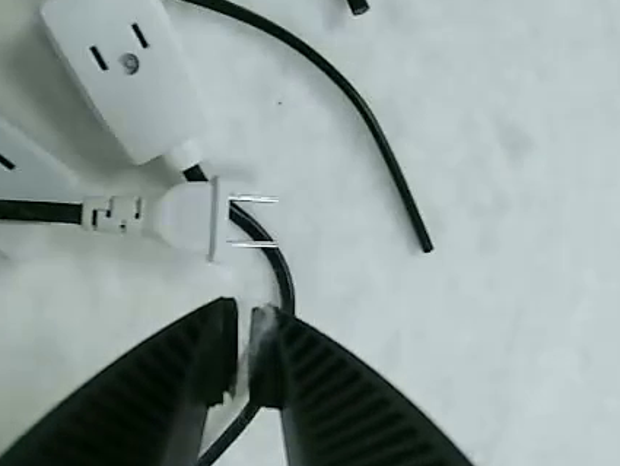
<question>i need the depth for the spot at [396, 37]</question>
<answer>0.200 m, roughly.</answer>
<question>How far away from the viewer does the white socket seen at [124, 59] sit?</question>
<answer>0.172 m, roughly.</answer>
<question>Tell which is farther away: the loose two-prong plug seen at [171, 216] or the spot at [401, 97].</question>
<answer>It would be the spot at [401, 97].</answer>
